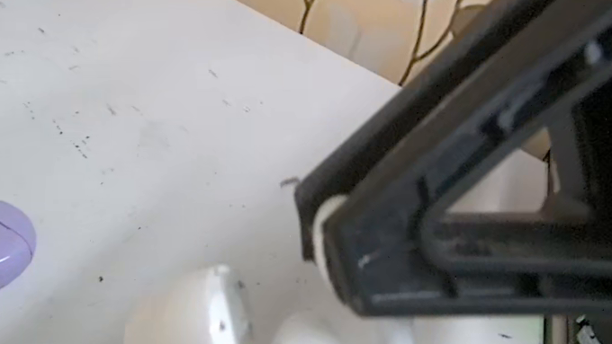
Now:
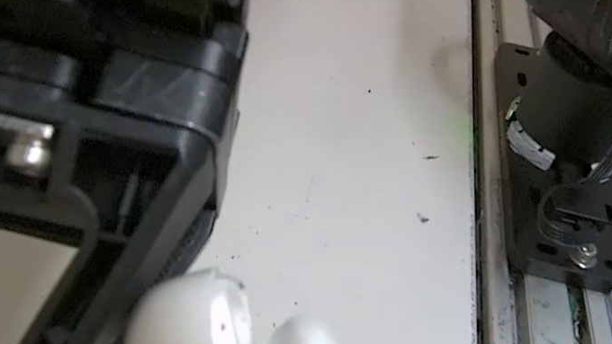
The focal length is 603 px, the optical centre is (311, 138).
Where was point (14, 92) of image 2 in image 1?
moved
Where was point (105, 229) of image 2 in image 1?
moved
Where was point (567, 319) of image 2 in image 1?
out of view
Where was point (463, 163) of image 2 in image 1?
out of view
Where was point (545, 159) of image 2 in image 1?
out of view
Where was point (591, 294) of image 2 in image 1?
out of view
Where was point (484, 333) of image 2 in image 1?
out of view
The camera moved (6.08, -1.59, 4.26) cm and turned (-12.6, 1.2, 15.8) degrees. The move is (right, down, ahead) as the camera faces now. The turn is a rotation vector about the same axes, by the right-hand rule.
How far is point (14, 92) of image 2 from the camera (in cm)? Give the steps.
In image 1: it moved, so can't triangulate
Estimated depth ≈ 8.6 cm
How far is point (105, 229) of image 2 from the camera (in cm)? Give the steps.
In image 1: it moved, so can't triangulate
Estimated depth ≈ 8.9 cm
